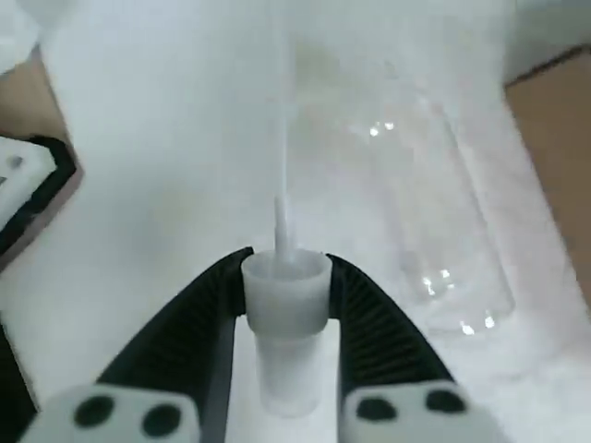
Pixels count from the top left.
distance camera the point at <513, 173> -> 0.205 meters
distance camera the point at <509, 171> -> 0.205 meters
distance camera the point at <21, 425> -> 0.178 meters
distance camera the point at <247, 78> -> 0.195 meters
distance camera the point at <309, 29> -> 0.199 meters
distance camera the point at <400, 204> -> 0.201 meters
